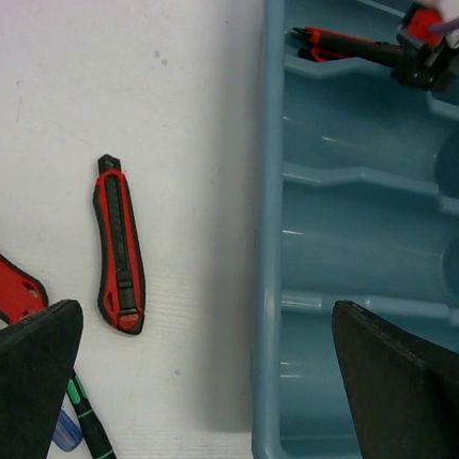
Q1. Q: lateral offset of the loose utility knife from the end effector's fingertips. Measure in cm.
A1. Left 7.9 cm

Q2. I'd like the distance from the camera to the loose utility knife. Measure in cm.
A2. 35.0 cm

